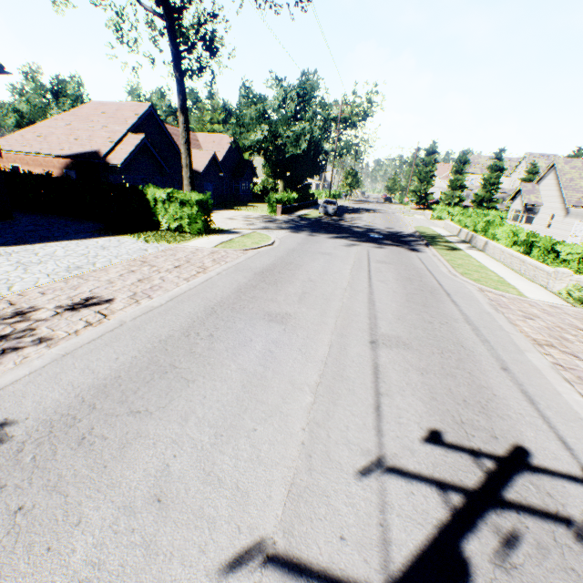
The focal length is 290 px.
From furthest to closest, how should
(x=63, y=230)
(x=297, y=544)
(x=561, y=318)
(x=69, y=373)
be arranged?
(x=63, y=230) > (x=561, y=318) > (x=69, y=373) > (x=297, y=544)

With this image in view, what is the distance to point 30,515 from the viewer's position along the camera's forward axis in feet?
9.31

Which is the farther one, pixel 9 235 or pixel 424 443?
pixel 9 235

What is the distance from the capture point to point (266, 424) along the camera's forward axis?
416 centimetres

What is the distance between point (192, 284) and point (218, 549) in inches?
282

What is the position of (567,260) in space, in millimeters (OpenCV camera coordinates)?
(11351, -1257, 12008)

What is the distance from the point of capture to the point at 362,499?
129 inches

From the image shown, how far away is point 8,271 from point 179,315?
6.16m

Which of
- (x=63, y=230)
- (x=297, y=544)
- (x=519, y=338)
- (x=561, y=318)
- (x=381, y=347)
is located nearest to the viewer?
(x=297, y=544)

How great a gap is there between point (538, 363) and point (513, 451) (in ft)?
10.9

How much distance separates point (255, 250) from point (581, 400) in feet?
38.3

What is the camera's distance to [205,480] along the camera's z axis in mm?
3311

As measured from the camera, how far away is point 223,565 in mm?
2611

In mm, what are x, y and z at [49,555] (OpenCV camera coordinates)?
(-2128, 2320, 2564)

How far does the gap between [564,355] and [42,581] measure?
9.51 m

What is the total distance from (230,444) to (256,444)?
1.08 feet

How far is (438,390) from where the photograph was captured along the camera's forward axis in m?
5.22

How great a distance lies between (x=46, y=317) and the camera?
6262 millimetres

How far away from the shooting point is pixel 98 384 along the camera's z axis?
4.58m

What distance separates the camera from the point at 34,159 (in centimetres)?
2103

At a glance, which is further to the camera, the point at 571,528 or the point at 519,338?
the point at 519,338

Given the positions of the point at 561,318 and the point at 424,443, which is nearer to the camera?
the point at 424,443

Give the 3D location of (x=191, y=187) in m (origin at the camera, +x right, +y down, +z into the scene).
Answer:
(-5.47, -5.72, 16.00)
